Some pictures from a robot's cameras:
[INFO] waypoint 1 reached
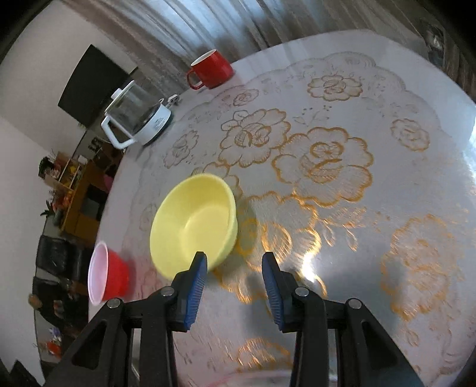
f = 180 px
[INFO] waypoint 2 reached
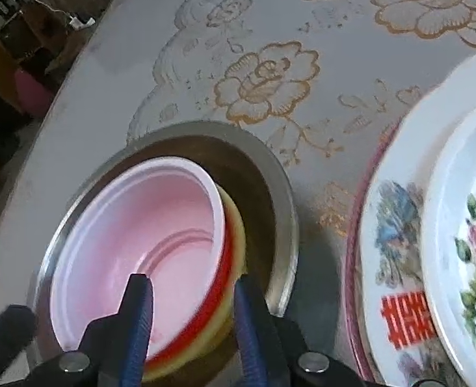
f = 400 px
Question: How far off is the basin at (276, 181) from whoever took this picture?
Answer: 17.4 centimetres

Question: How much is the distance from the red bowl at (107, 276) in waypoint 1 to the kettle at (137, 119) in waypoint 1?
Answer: 39.7 centimetres

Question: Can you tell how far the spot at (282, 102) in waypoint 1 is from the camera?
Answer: 25.2 centimetres

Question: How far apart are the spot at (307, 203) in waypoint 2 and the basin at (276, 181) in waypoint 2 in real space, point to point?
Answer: 5.7 centimetres

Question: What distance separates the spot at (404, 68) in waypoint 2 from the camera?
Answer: 23.7 centimetres

